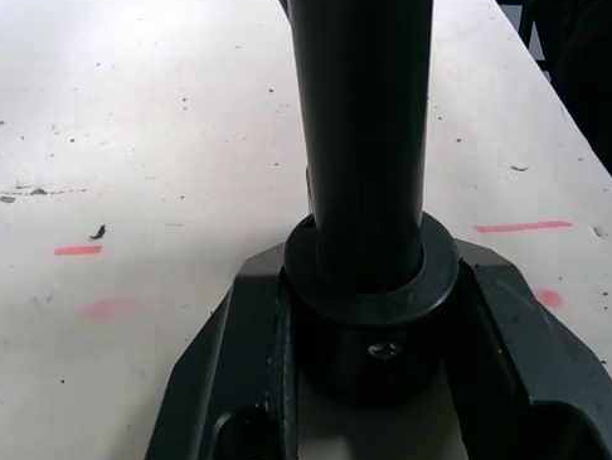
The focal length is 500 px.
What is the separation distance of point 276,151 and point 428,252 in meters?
0.070

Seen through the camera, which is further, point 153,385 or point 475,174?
point 475,174

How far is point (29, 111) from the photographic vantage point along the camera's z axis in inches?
6.27

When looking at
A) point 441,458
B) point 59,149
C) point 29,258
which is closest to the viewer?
point 441,458

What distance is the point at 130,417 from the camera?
90 millimetres

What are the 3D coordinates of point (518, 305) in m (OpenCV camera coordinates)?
(0.029, 0.010, 0.068)

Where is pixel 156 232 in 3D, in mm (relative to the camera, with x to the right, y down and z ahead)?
(-36, 1, 119)

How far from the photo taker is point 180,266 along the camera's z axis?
112mm

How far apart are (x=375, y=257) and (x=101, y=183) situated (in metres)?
0.092

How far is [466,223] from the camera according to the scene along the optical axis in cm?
11.9

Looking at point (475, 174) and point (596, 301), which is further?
point (475, 174)

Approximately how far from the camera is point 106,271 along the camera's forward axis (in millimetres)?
113

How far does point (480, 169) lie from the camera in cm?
13.2

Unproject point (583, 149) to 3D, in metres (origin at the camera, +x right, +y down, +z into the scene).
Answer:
(0.079, -0.023, 0.137)

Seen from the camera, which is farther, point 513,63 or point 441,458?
point 513,63

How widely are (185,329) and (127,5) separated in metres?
0.171

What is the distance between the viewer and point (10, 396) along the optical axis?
0.309 feet

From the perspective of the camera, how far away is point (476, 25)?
0.188m

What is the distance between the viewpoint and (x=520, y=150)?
0.136 metres

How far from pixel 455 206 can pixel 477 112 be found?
0.043m

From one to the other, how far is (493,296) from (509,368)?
0.037 ft

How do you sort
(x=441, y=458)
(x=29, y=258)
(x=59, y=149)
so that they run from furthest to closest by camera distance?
(x=59, y=149) > (x=29, y=258) > (x=441, y=458)
